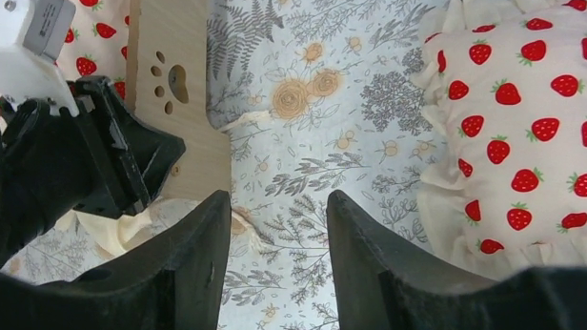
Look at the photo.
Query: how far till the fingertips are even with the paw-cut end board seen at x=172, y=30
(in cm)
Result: 23.0
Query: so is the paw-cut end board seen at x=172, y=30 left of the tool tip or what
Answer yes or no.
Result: Yes
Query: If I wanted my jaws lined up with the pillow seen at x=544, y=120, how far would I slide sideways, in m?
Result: 0.186 right
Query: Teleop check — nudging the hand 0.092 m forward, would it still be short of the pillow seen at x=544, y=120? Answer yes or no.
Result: Yes
